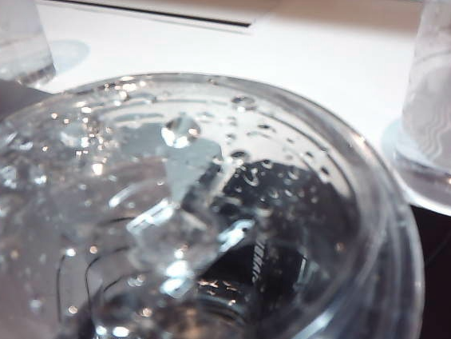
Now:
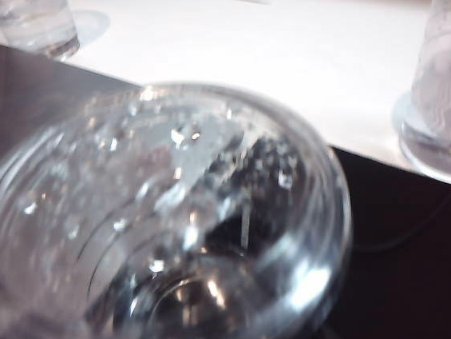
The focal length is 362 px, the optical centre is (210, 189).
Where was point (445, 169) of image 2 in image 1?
[443, 200]
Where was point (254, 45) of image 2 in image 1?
[236, 74]
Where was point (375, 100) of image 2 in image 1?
[363, 128]
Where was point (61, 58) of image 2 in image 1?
[35, 85]
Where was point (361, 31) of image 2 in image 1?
[345, 61]
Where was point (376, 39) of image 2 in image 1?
[361, 69]
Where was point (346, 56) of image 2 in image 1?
[330, 85]
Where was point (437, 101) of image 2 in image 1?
[431, 126]
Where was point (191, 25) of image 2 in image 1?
[173, 54]
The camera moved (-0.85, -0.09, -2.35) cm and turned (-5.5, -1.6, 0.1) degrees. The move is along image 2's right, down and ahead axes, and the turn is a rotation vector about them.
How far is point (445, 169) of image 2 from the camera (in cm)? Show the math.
Match in image 1: (443, 200)
Lens distortion: small
Without the rotation = (443, 200) rotated by (5.5, 1.6, -0.1) degrees = (458, 165)
Parallax in x = 458 − 445 = 13 px
Pixels from centre = 458 − 210 = 248 px
Depth = (focal length × move right − pixels from centre × move ahead) / parallax = (362 × (-0.85) − 248 × (-2.35)) / 13 = (-307.7 − (-582.8)) / 13 = 275.1 / 13 = 21.2 cm
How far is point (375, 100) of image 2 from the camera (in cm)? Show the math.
Match in image 1: (363, 128)
Lens distortion: small
Without the rotation = (363, 128) rotated by (5.5, 1.6, -0.1) degrees = (378, 90)
Parallax in y = 90 − 100 = -10 px
Pixels from centre = 90 − 189 = -99 px
Depth = (focal length × move down − pixels from centre × move ahead) / parallax = (362 × (-0.09) − (-99) × (-2.35)) / (-10) = (-32.58 − 232.65) / (-10) = -265.23 / (-10) = 26.5 cm
